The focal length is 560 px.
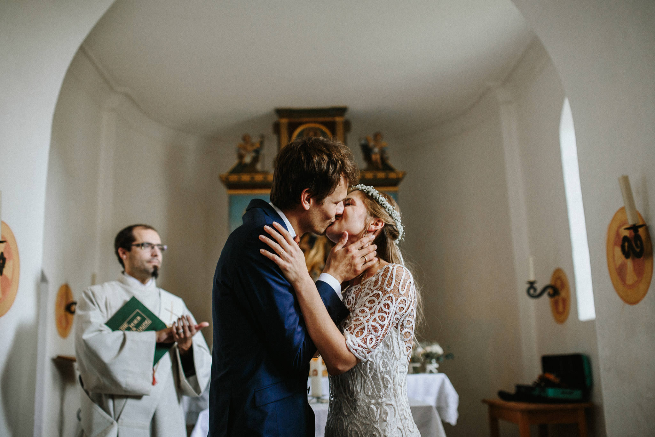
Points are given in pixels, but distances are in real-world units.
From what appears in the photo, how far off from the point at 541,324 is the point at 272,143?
4.58 meters

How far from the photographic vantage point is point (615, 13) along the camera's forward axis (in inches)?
121

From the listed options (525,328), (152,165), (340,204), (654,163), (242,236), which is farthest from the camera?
(152,165)

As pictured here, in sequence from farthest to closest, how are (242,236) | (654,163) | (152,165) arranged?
(152,165) → (654,163) → (242,236)

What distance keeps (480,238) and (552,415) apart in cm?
275

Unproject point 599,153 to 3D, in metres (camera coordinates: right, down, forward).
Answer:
(1.60, -0.38, 3.28)

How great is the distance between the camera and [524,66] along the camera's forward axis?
20.9 feet

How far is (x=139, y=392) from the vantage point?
347 cm

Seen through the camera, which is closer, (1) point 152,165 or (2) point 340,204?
(2) point 340,204

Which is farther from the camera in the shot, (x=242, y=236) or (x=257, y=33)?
(x=257, y=33)

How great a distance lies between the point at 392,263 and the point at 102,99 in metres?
5.31

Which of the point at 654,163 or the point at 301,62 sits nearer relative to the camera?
the point at 654,163

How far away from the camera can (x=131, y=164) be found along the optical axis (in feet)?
23.2

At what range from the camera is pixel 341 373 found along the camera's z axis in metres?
2.25

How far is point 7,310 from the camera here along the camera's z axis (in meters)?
3.17

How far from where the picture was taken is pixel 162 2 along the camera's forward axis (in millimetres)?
5234

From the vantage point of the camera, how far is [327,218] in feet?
6.99

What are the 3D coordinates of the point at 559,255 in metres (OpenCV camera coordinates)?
(2.35, 0.38, 5.65)

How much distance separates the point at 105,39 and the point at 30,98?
2.73 m

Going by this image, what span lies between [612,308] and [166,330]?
108 inches

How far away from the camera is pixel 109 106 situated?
6.68 meters

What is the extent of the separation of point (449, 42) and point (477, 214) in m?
2.37

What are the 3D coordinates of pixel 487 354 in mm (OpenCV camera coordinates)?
(2021, 1723, 7059)
